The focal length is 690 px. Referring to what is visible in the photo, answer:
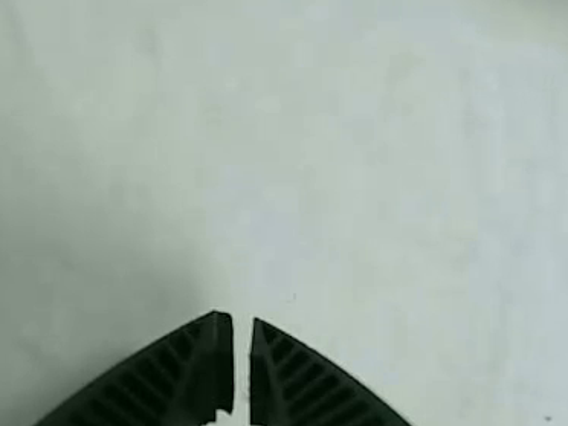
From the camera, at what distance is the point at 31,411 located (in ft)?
0.436

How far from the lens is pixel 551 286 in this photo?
16.0 cm

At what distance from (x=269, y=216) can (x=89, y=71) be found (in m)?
0.048

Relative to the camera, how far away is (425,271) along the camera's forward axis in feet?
0.504

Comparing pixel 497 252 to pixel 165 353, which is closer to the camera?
pixel 165 353

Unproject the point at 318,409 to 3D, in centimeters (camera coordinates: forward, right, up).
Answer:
(10.2, 0.5, -2.9)

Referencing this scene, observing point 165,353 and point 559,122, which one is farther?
point 559,122

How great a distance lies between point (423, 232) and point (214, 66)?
0.058 m

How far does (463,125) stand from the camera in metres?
0.159

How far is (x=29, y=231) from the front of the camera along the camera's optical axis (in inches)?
5.35

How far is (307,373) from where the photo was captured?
11.2 centimetres

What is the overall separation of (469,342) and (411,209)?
0.032m

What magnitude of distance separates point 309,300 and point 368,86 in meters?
0.049

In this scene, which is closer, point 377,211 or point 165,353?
point 165,353

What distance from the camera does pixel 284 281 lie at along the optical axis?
0.146m

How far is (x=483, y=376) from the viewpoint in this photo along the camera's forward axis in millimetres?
154

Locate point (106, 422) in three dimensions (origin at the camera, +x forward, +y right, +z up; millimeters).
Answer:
(99, -26, -30)

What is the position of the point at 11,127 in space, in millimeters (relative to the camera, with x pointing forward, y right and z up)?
(137, -55, 17)

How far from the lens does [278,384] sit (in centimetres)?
10.8

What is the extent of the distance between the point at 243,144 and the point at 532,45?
0.072 meters

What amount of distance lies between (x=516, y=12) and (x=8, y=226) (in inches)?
4.83
